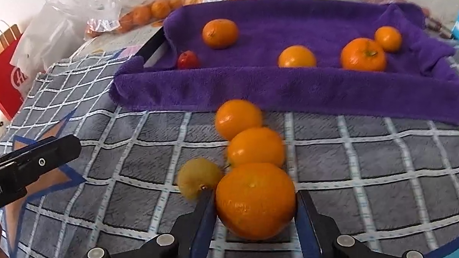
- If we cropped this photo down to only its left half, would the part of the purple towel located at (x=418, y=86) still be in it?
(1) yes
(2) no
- (2) no
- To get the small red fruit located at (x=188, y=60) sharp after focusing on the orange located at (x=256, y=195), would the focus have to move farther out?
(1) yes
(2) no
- (1) yes
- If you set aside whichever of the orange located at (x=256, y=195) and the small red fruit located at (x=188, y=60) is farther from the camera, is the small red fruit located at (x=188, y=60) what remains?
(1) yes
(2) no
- (2) no
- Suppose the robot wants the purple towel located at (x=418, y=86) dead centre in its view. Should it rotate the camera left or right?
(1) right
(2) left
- (1) right
